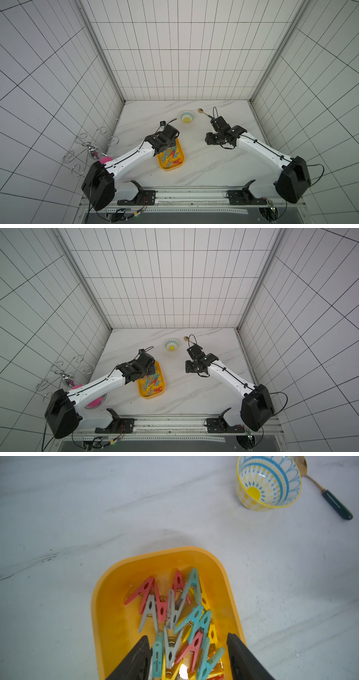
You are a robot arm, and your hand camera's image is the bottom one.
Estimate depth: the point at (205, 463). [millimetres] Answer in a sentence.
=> The estimated depth of the point at (205, 463) from the camera is 257 millimetres.
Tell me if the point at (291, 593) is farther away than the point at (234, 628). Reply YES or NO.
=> YES
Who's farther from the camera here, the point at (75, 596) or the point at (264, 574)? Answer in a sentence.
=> Ranking the point at (75, 596) and the point at (264, 574) by depth, the farther comes out as the point at (264, 574).
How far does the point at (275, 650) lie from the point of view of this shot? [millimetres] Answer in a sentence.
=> The distance from the camera to the point at (275, 650) is 221 millimetres.
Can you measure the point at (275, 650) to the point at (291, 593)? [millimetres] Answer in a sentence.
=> From the point at (275, 650) to the point at (291, 593) it is 103 millimetres.
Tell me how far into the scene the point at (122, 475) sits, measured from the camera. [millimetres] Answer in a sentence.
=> The point at (122, 475) appears at a camera distance of 230 millimetres.
